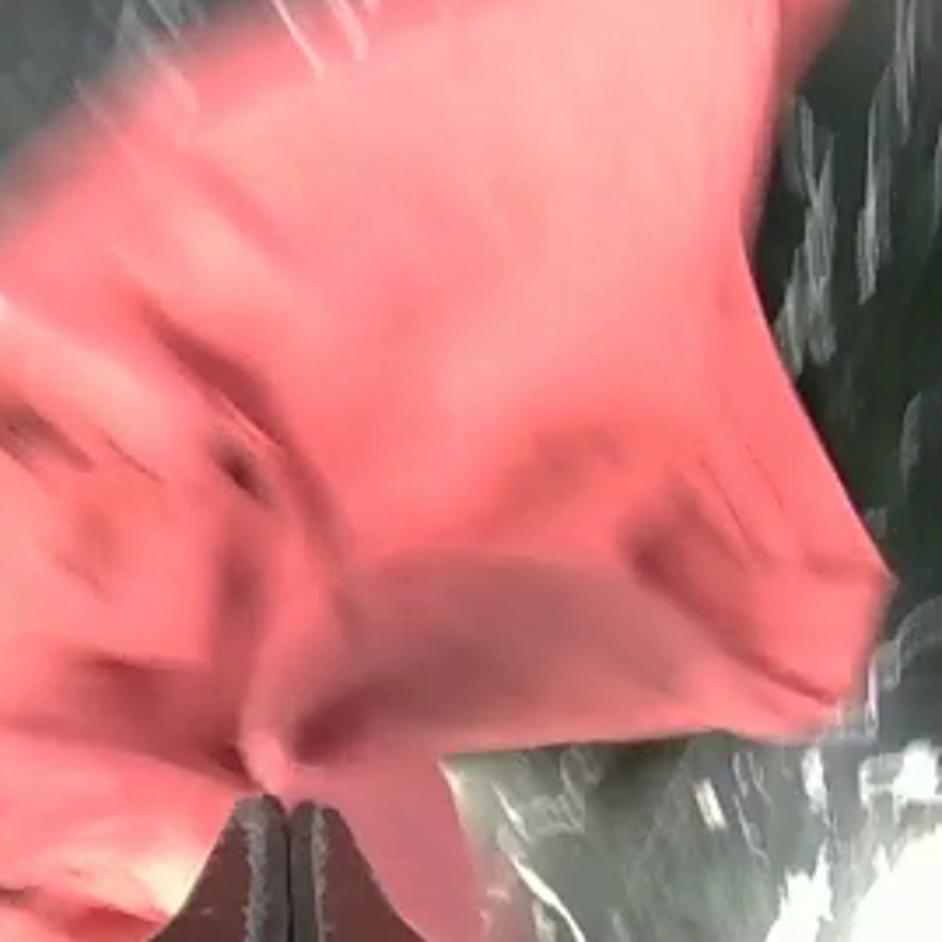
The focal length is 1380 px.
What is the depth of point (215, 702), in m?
0.442
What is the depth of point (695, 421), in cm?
39.2
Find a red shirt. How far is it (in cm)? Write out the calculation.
Pixel: (362, 432)
Endpoints: (206, 35), (528, 746)
Size in pixels = √((528 - 206)² + (746 - 35)²) = 781 px
Real size ≈ 26.5 cm
Distance from the camera = focal length · real size / size in pixels = 1380 · 26.5 / 781 = 46.8 cm
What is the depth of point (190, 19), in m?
0.470
